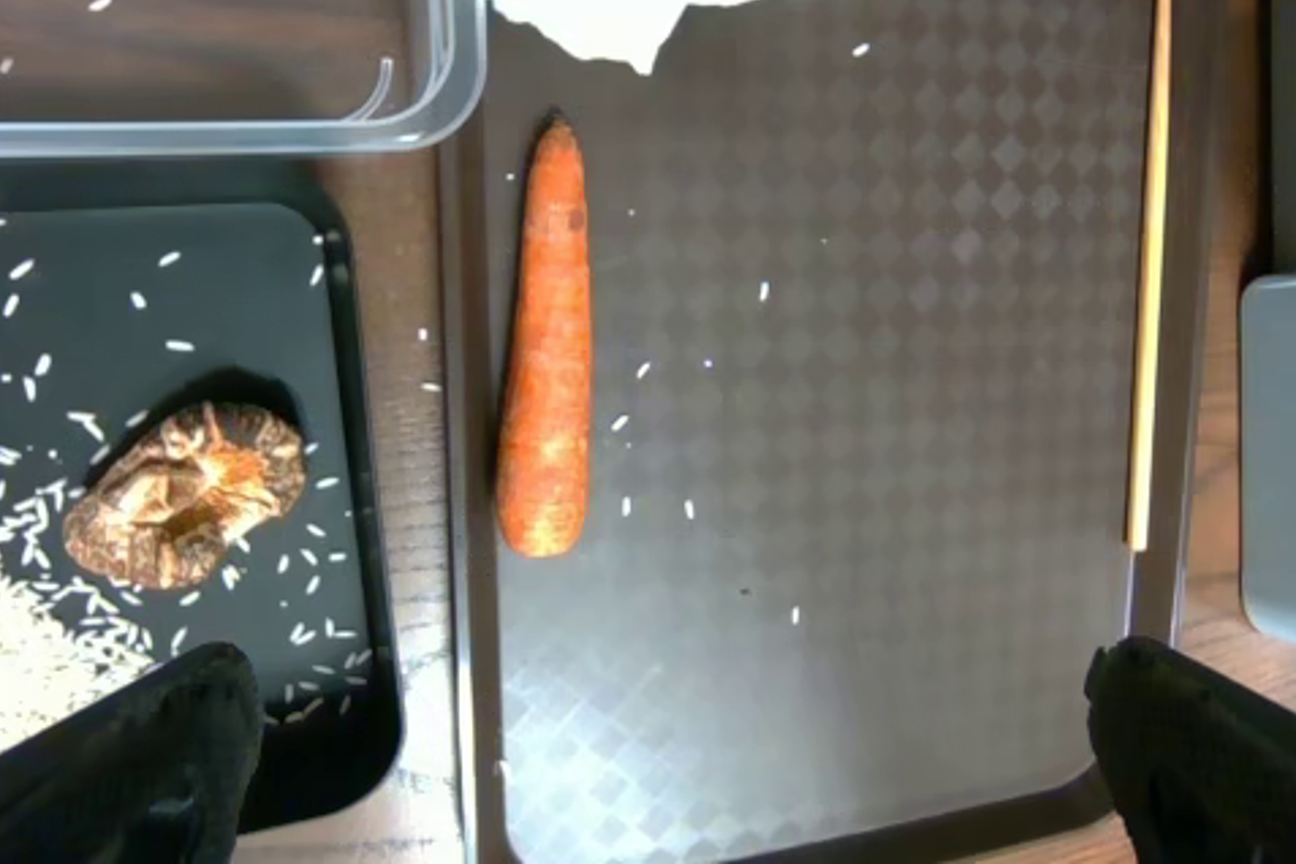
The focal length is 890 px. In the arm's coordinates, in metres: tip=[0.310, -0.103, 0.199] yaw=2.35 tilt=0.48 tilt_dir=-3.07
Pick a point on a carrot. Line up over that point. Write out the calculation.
Carrot: pixel (547, 411)
Spot straight below the gripper: (480, 420)
Offset right in the image ≈ 0.019 m
Offset up in the image ≈ 0.005 m
Image right, in the arm's axes = (cos(yaw), sin(yaw)) = (cos(2.35), sin(2.35)) = (-0.703, 0.711)
Image up, in the arm's axes = (-sin(yaw), cos(yaw)) = (-0.711, -0.703)
Move = offset right × image right + offset up × image up = 0.019 × (-0.703, 0.711) + 0.005 × (-0.711, -0.703) = (-0.017, 0.010) m
Target = tip + move = (0.310, -0.103) + (-0.017, 0.010) = (0.293, -0.093) m
Length of the move = √((-0.017)² + 0.010²) = 0.01972 m
Lined up to begin with (within 0.02 m)? 0.01972 < 0.02, so yes
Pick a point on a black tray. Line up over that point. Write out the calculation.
Black tray: pixel (101, 216)
Spot straight below the gripper: (480, 420)
Offset right in the image ≈ -0.105 m
Offset up in the image ≈ 0.063 m
Image right, in the arm's axes = (cos(yaw), sin(yaw)) = (cos(2.35), sin(2.35)) = (-0.703, 0.711)
Image up, in the arm's axes = (-sin(yaw), cos(yaw)) = (-0.711, -0.703)
Move = offset right × image right + offset up × image up = -0.105 × (-0.703, 0.711) + 0.063 × (-0.711, -0.703) = (0.029, -0.119) m
Target = tip + move = (0.310, -0.103) + (0.029, -0.119) = (0.339, -0.222) m
Length of the move = √(0.029² + (-0.119)²) = 0.122 m
Lined up to begin with (within 0.02 m)? 0.122 ≥ 0.02, so no
